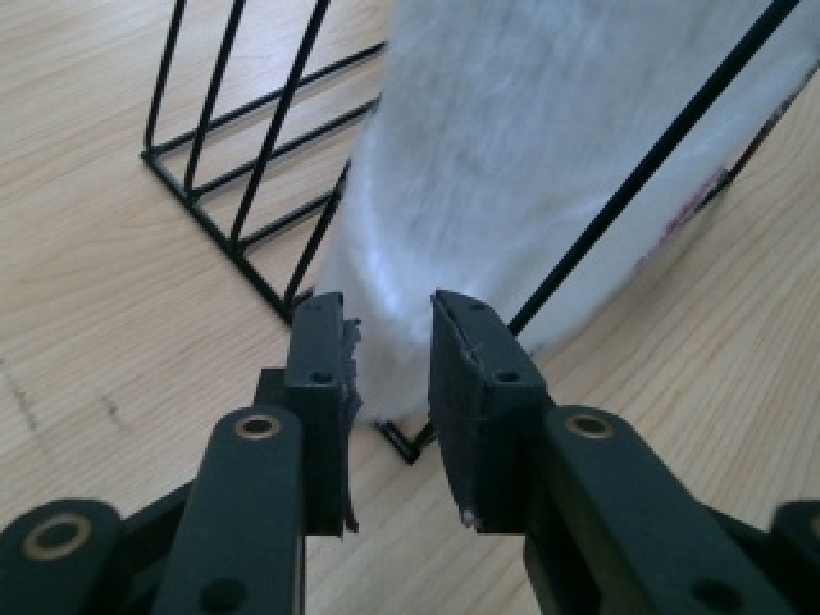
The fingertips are 0.067 metres off the tabletop.
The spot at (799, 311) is 0.000 metres above the tabletop.
